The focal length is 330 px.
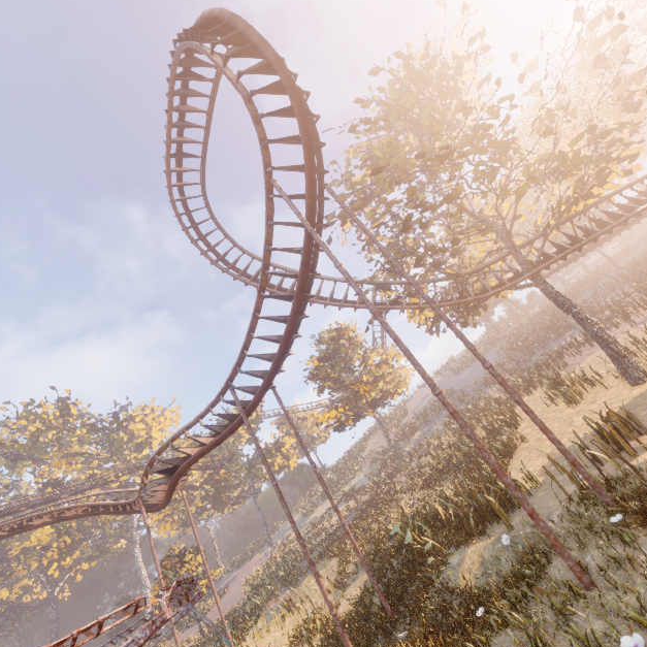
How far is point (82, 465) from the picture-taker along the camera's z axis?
49969 mm

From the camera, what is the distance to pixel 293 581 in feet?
79.3

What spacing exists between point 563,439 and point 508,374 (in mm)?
18593

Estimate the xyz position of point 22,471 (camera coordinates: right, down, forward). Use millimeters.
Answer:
(-47119, 23091, 51842)

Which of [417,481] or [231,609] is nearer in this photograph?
[417,481]

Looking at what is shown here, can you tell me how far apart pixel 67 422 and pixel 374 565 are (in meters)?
61.2

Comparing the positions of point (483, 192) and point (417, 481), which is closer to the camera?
point (483, 192)

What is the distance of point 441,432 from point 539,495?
24112mm

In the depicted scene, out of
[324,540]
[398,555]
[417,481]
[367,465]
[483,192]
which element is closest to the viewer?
[398,555]

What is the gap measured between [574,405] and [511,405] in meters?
7.30

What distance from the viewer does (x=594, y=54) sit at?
13.0m

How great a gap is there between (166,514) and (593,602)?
6036 centimetres

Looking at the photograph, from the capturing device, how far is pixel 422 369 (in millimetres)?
7164

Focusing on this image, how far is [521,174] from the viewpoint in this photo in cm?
1660

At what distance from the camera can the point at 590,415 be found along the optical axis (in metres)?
14.8

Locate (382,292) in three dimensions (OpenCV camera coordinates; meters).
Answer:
(3.46, -1.81, 19.32)

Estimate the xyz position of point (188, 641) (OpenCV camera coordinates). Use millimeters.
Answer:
(-12676, 29863, 31113)

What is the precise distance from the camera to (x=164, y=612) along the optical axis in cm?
452

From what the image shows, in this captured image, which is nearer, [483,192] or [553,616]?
[553,616]

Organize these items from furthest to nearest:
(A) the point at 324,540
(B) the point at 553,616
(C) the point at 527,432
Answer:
(A) the point at 324,540 → (C) the point at 527,432 → (B) the point at 553,616

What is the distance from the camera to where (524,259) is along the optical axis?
16.6 m

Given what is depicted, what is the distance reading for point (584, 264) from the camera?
189 feet

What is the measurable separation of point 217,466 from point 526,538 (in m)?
43.5
